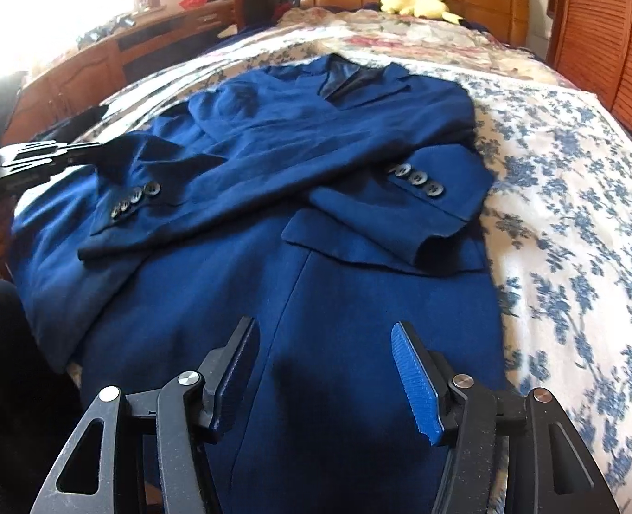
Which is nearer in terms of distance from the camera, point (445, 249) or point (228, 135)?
point (445, 249)

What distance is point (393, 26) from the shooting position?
1030 mm

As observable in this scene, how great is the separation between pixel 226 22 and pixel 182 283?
6.731 ft

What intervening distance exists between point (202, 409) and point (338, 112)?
1.103 ft

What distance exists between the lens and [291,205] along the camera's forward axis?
199 mm

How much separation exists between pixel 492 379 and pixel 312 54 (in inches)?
30.02

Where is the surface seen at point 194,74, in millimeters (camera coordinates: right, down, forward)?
(-330, -480, 593)

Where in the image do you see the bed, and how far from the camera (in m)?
(564, 201), 0.219 m

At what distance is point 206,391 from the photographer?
0.234 ft

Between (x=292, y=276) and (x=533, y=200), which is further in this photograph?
(x=533, y=200)

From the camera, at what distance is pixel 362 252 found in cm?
17.0

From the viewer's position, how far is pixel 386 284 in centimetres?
15.5

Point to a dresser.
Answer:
(115, 53)

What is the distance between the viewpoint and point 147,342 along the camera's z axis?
0.438 feet

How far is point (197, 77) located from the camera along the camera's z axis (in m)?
0.52

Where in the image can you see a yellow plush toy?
(413,1)

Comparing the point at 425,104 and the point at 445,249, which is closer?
the point at 445,249

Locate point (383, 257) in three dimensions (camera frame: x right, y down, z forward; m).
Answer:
(0.040, 0.000, 0.166)

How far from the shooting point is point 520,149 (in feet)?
0.94

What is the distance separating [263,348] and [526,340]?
0.15 metres
